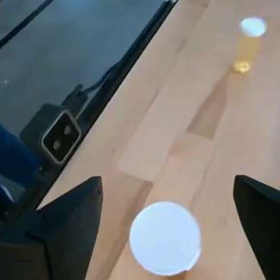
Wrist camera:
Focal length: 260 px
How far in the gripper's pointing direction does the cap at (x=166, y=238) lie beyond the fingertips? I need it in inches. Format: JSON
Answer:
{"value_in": 1.2}
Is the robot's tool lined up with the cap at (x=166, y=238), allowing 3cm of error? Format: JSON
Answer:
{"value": false}
